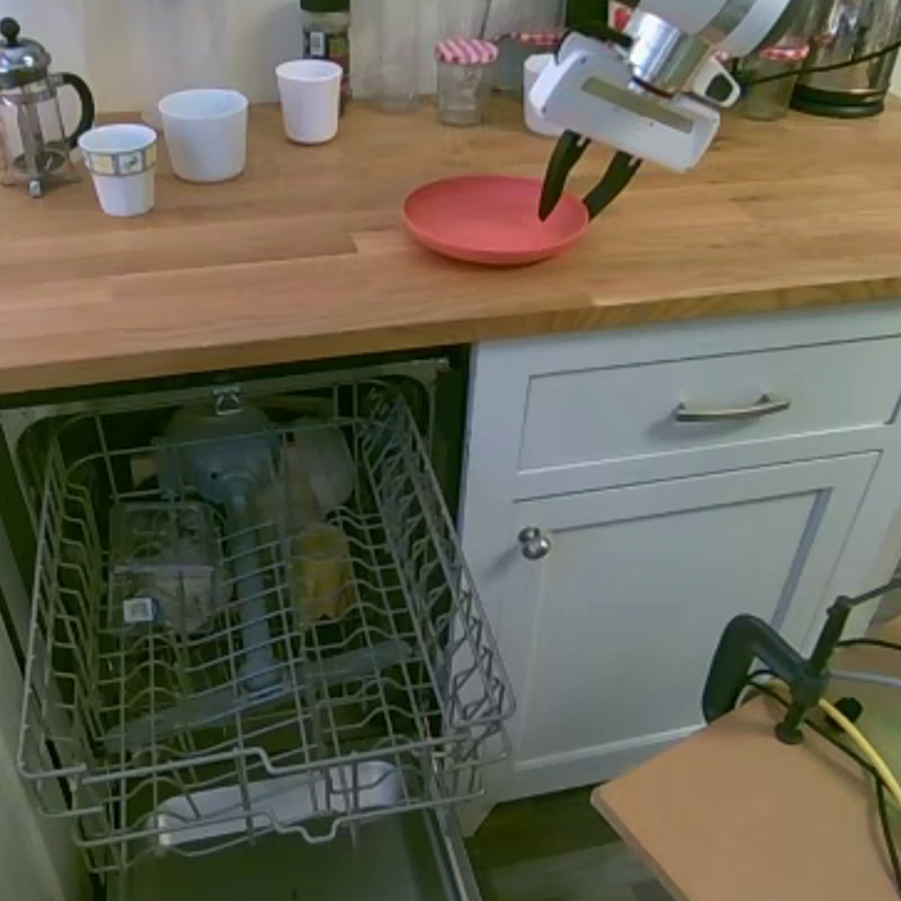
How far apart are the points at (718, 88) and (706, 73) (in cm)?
2.9
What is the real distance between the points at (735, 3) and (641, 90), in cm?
14.9
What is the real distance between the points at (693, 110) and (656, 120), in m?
0.037
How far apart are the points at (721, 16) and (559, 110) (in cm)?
17.6
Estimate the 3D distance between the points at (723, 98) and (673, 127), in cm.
5.2
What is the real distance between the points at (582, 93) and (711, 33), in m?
0.141
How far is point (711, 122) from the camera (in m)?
0.957
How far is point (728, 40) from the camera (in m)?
0.797
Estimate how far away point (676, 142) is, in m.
0.968
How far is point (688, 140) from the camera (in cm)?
97.0
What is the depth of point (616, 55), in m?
0.907
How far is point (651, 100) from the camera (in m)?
0.934
